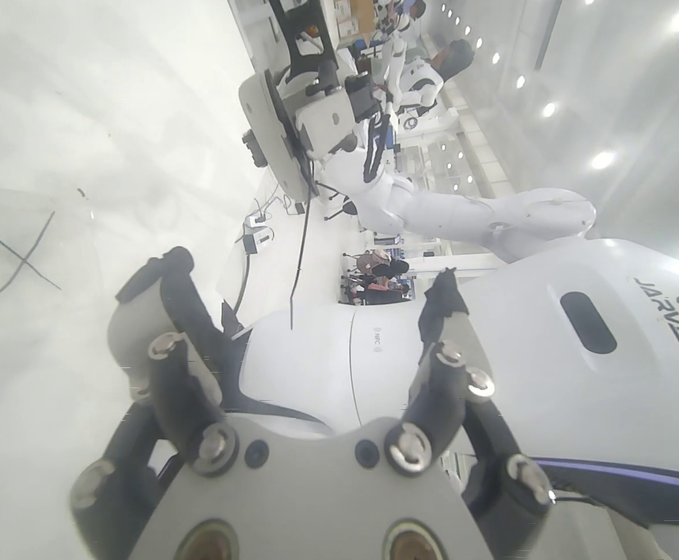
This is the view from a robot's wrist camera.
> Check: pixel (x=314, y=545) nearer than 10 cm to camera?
yes
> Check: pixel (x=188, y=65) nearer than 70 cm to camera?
yes
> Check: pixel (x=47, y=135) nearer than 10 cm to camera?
no
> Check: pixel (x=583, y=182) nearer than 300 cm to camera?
no
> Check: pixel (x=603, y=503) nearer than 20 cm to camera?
no
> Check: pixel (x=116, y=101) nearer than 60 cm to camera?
yes
